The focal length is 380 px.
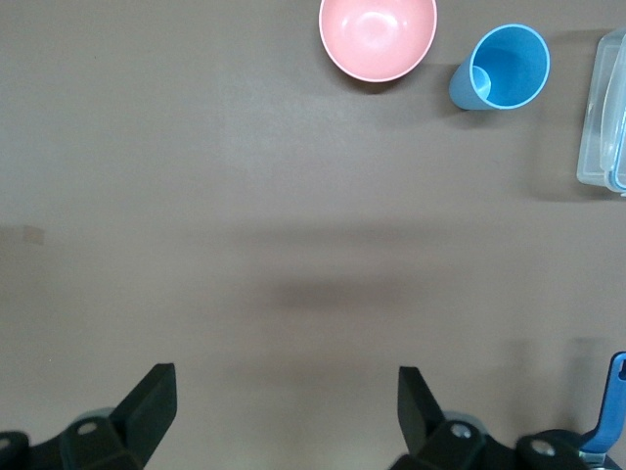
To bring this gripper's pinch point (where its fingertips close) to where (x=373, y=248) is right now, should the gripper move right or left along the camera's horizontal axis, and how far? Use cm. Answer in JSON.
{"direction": "right", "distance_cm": 9.2}

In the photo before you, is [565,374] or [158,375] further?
[565,374]

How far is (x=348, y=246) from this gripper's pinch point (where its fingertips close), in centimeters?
37.8

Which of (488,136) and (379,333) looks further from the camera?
(379,333)

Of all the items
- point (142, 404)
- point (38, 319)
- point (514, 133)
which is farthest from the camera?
point (38, 319)

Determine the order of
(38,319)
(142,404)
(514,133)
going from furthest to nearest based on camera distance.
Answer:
1. (38,319)
2. (514,133)
3. (142,404)

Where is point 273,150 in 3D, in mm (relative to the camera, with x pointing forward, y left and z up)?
(511, 57, 116)

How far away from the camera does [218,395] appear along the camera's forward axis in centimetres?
58.1

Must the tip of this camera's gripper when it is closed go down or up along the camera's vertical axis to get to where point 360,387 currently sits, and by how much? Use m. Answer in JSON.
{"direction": "down", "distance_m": 0.170}

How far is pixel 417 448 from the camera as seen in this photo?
0.383 ft

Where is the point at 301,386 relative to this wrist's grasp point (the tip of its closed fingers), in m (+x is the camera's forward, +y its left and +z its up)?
(0.413, 0.010, -0.169)

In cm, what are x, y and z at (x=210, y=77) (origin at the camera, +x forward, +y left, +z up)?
(49.4, 13.7, 20.8)

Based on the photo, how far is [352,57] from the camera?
0.47 meters

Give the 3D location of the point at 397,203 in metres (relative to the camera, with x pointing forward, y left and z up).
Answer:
(0.523, -0.113, 0.046)

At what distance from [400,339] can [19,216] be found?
0.57 m

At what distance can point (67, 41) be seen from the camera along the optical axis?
0.49m

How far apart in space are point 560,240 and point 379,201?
0.872ft

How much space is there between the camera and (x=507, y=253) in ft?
1.76

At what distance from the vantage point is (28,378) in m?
0.58

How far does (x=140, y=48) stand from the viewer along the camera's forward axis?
0.49 m

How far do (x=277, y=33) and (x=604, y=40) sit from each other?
0.42m

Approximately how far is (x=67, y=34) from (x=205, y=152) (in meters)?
0.23

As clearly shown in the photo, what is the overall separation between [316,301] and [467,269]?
8.68 inches

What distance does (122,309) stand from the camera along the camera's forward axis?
1.822 ft

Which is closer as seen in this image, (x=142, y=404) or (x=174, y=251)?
(x=142, y=404)

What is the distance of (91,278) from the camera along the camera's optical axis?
547 mm

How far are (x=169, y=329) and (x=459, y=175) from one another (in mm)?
471
